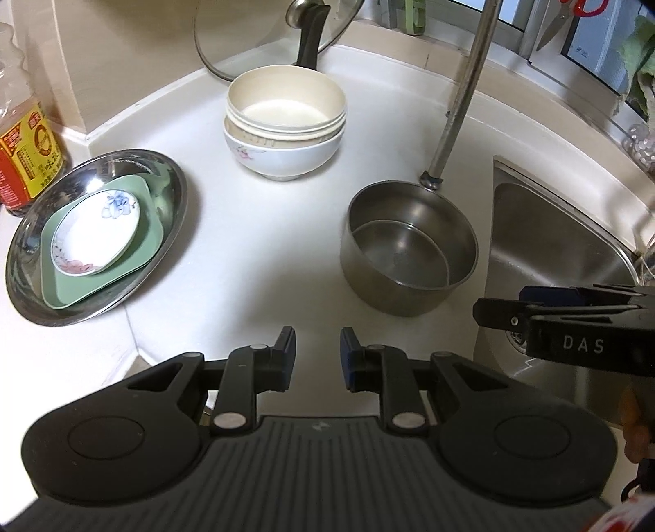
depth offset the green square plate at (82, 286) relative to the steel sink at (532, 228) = -25.8 centimeters.
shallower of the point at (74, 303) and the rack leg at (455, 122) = The point at (74, 303).
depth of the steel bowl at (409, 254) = 28.0 centimeters.
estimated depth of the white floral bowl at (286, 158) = 26.3 centimeters.
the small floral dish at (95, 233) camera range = 24.6 centimeters.
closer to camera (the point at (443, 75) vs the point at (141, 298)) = The point at (141, 298).
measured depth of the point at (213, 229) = 27.2 centimeters.
